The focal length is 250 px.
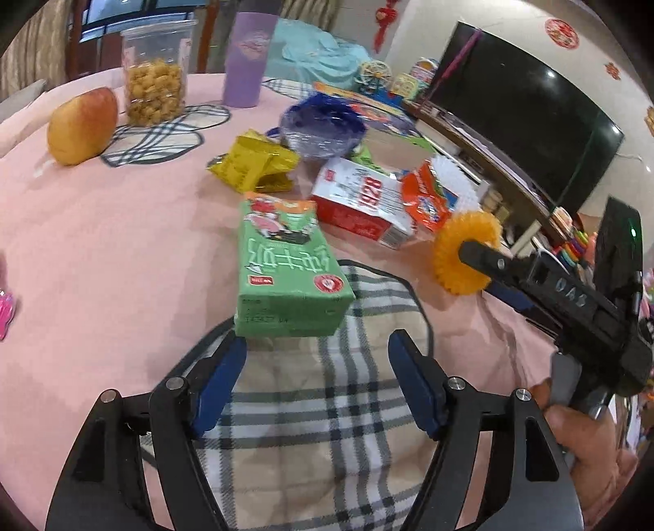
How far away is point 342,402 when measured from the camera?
0.119 meters

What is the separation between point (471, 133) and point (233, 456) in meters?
1.717

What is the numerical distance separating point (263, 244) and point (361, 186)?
0.363 feet

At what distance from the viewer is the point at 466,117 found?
1142 mm

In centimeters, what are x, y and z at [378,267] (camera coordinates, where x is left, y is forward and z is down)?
(-4.8, 18.7, -0.1)

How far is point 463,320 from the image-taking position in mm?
179

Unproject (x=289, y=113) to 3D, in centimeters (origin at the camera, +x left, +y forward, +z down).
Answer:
(1.8, 15.5, -11.1)

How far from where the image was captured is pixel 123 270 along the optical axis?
124mm

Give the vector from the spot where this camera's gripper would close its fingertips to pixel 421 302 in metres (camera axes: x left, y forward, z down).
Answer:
(-0.080, 0.048, -0.010)

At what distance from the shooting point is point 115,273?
0.121 metres

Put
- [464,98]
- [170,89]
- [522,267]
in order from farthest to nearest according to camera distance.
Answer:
[464,98]
[170,89]
[522,267]

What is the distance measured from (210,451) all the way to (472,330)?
202mm

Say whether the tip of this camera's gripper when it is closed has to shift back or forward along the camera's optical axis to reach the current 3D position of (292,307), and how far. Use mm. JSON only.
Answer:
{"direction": "back", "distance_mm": 31}

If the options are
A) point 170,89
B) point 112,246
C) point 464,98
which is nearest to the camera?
point 112,246

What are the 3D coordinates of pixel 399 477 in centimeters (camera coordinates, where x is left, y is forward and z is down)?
(-4.5, 9.5, 11.2)

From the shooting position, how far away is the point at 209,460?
0.271 ft

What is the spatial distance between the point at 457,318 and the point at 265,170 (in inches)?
7.30

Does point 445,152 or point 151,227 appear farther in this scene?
point 445,152

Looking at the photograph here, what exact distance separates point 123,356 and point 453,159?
1.541m

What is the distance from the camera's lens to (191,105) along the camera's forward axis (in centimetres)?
29.7

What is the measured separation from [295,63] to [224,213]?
69.61 inches

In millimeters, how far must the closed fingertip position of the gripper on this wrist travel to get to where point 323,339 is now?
10

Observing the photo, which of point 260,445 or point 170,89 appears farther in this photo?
point 170,89

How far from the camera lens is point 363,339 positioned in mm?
145

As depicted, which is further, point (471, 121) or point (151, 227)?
point (471, 121)

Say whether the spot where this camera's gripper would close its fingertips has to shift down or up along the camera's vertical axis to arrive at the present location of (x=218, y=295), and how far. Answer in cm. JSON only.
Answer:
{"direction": "up", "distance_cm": 1.9}

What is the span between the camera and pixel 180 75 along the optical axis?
22.1cm
